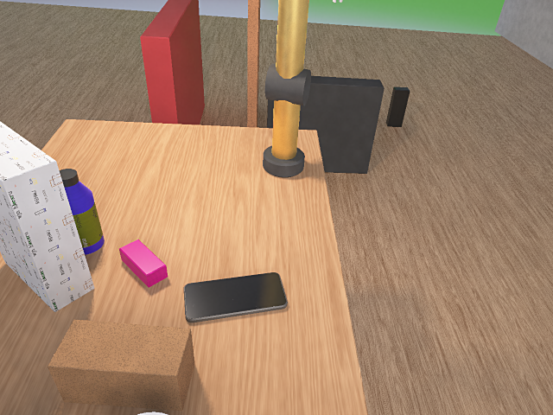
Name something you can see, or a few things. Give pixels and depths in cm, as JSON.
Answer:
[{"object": "block", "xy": [143, 263], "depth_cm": 67.9}, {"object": "box", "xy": [25, 210], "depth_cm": 53.6}, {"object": "phone", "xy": [233, 296], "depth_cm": 65.8}]

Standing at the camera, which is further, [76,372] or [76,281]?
[76,281]

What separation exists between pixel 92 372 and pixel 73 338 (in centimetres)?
5.2

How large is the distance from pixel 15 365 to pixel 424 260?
158.6cm

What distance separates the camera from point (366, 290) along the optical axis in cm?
169.4

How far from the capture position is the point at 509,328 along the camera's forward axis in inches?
61.78

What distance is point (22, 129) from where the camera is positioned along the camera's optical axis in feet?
8.371

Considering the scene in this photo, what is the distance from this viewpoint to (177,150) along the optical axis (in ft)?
3.277

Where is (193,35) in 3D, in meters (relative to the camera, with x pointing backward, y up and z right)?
(-2.361, 0.912, -0.436)

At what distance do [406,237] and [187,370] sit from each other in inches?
62.28

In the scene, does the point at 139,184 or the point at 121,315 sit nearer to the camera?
the point at 121,315

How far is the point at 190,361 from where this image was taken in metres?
0.548

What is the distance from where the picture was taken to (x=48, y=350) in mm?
588

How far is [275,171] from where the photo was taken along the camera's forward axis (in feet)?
3.024

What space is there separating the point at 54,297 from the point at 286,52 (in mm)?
539

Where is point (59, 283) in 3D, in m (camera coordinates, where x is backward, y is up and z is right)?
(-0.619, -0.103, -0.294)

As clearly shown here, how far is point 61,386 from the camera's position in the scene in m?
0.512

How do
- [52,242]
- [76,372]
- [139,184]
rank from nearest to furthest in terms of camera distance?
[76,372] < [52,242] < [139,184]
